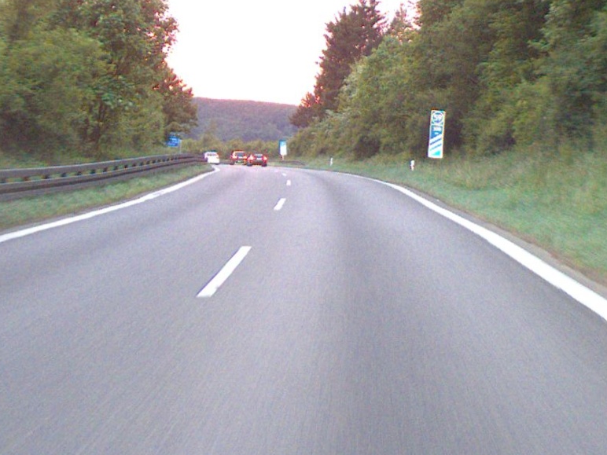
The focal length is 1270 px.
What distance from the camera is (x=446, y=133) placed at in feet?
201

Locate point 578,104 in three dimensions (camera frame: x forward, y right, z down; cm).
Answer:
(3673, 807, -341)

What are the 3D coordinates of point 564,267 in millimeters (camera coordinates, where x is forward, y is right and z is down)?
(16060, 3331, 491)

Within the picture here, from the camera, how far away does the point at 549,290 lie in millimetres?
13344

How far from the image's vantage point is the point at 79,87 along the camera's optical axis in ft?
143

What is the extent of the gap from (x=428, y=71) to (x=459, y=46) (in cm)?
1195

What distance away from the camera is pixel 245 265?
16.4 metres

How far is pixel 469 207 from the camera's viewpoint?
29300mm

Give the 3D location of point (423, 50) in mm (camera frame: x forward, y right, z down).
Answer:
(75031, 7109, -10024)

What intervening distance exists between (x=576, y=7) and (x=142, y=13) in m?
22.0

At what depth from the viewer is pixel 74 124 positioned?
49948 mm

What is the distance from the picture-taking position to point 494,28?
204 feet

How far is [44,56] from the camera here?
43576mm

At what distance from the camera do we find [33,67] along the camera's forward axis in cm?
4020

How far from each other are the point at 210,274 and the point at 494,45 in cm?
4579

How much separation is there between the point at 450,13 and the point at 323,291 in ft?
179
